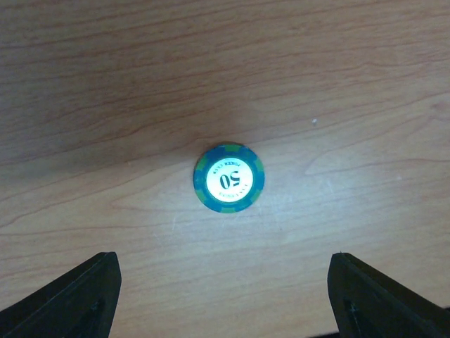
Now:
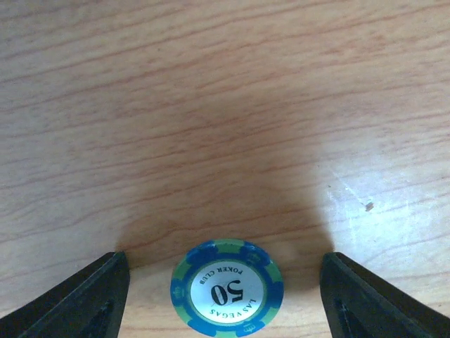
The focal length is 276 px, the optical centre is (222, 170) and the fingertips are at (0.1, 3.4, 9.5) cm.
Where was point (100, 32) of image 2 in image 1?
[159, 7]
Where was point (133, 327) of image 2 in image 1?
[166, 209]
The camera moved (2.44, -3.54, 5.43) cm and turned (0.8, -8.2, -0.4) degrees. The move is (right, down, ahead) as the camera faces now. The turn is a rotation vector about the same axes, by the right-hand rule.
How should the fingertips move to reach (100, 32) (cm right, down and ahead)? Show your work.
In image 1: (159, 7)
Lens distortion: small
With the camera's turn undone = (159, 7) rotated by (-0.8, 8.2, 0.4) degrees = (201, 15)
Disparity in x = 201 - 100 = 101 px
Pixels from centre = 201 - 222 = -21 px
Depth = (focal length * move right - pixels from centre * move ahead) / disparity = (276 * 2.44 - (-21) * 5.43) / 101 = (673.44 - (-114.03)) / 101 = 787.47 / 101 = 7.8 cm
Right of the camera = (x - centre x) * depth / focal length = (100 - 222) * 7.8 / 276 = -3.4 cm
Down from the camera = (y - centre y) * depth / focal length = (32 - 170) * 7.8 / 276 = -3.9 cm
Offset = (right, down, depth) - fingertips = (-3.4, -3.9, 7.8) - (0.1, 3.4, 9.5) = (-3.5, -7.3, -1.7) cm
Between the fingers? no
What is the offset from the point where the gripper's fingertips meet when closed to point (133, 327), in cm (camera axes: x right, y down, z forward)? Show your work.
In image 1: (166, 209)
Lens distortion: small
With the camera's turn undone = (166, 209) rotated by (-0.8, 8.2, 0.4) degrees = (206, 212)
Disparity in y = 212 - 327 = -115 px
Pixels from centre = 212 - 170 = 42 px
Depth = (focal length * move down - pixels from centre * move ahead) / disparity = (276 * (-3.54) - 42 * 5.43) / (-115) = (-977.04 - 228.06) / (-115) = -1205.1 / (-115) = 10.5 cm
Right of the camera = (x - centre x) * depth / focal length = (133 - 222) * 10.5 / 276 = -3.4 cm
Down from the camera = (y - centre y) * depth / focal length = (327 - 170) * 10.5 / 276 = 6.0 cm
Offset = (right, down, depth) - fingertips = (-3.4, 6.0, 10.5) - (0.1, 3.4, 9.5) = (-3.5, 2.6, 1.0) cm
Between the fingers? no
